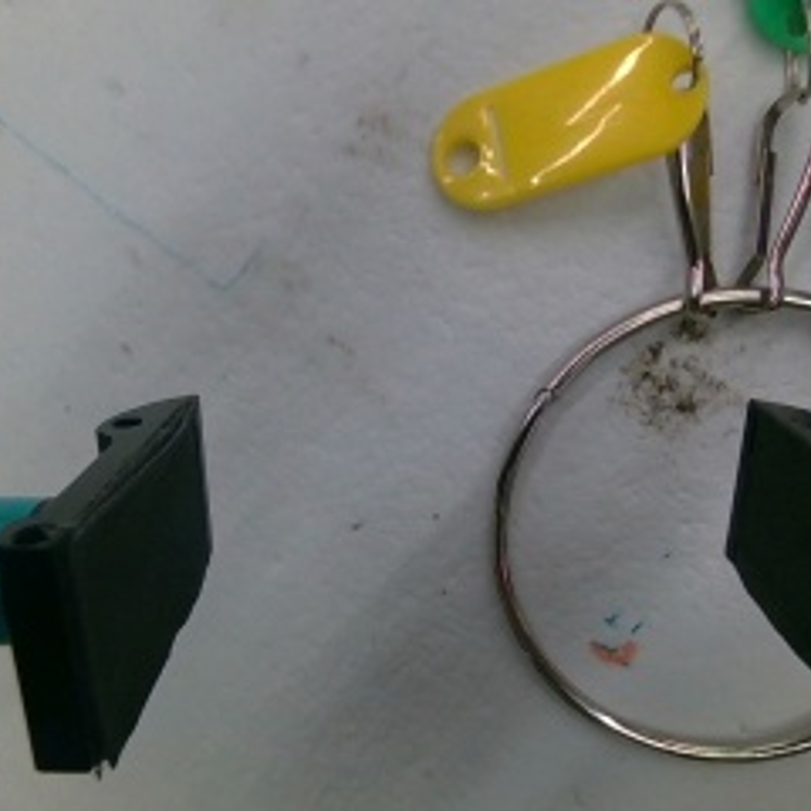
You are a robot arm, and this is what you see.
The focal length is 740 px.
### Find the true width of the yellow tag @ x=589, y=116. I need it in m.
0.021 meters

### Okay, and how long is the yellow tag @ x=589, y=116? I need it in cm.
4.8 centimeters

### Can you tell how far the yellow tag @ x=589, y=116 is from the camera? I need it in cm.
12.7 centimeters

